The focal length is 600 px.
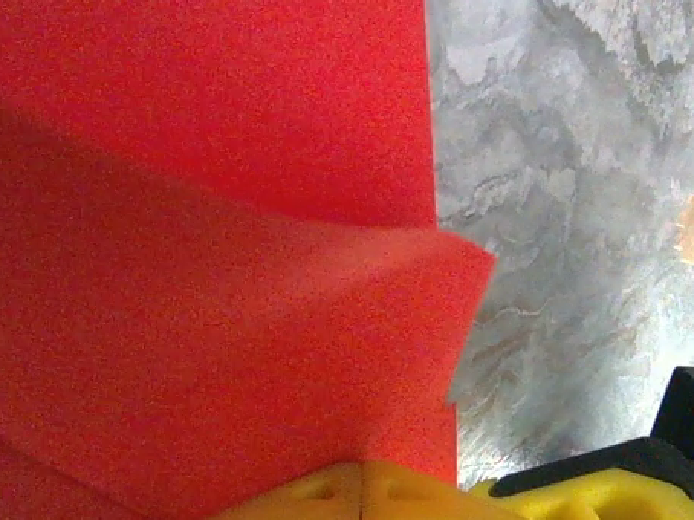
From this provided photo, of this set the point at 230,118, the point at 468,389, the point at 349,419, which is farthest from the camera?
the point at 468,389

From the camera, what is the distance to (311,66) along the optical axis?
0.068 meters

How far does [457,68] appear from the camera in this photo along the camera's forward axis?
8.7 centimetres

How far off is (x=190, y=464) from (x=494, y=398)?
7.5 cm

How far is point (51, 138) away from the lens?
50 mm

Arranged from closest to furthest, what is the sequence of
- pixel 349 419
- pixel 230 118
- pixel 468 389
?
pixel 230 118 → pixel 349 419 → pixel 468 389

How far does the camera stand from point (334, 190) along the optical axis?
0.074 metres

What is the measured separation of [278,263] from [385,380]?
3.0 centimetres

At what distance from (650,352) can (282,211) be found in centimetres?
17.9

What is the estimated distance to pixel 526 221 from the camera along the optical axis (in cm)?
11.5

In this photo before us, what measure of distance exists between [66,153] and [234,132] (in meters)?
0.018

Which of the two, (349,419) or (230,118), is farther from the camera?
(349,419)

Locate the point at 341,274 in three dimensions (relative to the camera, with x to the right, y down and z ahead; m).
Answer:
(-0.001, 0.002, 0.076)

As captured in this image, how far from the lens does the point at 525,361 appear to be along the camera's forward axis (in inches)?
5.15

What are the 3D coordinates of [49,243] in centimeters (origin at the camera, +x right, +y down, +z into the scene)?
(-2.6, -0.1, 5.1)

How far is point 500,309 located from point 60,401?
83 mm

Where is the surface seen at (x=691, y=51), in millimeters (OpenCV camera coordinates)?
(91, -55, 157)

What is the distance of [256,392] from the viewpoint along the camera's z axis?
71 millimetres

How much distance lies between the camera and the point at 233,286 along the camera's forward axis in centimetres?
6.5

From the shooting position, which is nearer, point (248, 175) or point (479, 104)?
point (248, 175)

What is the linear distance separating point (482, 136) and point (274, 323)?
48 millimetres

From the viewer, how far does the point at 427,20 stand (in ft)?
0.263
